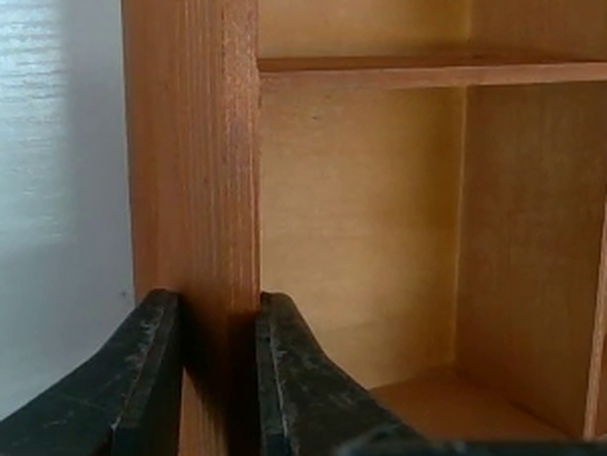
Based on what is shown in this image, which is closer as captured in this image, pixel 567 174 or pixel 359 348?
pixel 567 174

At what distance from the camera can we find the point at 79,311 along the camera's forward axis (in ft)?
0.51

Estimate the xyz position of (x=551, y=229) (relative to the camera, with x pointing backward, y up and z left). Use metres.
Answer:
(-0.174, 0.000, -0.053)

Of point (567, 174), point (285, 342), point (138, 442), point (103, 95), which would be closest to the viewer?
point (138, 442)

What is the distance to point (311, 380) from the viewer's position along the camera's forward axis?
9.7cm

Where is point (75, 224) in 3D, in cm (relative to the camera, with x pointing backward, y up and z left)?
(-15.0, 0.1, 4.4)

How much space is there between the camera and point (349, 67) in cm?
14.8

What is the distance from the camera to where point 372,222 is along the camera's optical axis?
185 millimetres

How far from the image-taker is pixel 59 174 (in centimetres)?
14.7

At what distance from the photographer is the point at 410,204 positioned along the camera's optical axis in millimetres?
190

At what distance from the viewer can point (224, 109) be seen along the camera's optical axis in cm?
11.2

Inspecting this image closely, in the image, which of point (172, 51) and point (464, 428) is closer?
point (172, 51)

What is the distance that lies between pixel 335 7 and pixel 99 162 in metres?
0.06

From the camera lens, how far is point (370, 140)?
0.18 meters

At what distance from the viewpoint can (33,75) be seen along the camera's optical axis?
0.459 feet

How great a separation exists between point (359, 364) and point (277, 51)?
0.258 feet

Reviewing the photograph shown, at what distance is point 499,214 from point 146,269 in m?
0.09

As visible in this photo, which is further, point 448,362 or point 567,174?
point 448,362

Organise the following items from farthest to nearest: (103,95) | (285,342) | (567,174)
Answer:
(567,174)
(103,95)
(285,342)

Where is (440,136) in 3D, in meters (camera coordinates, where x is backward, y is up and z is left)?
(-0.190, 0.022, -0.032)

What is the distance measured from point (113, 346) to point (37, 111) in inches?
2.16

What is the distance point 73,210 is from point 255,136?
0.05m

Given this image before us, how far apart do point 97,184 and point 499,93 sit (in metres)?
0.09
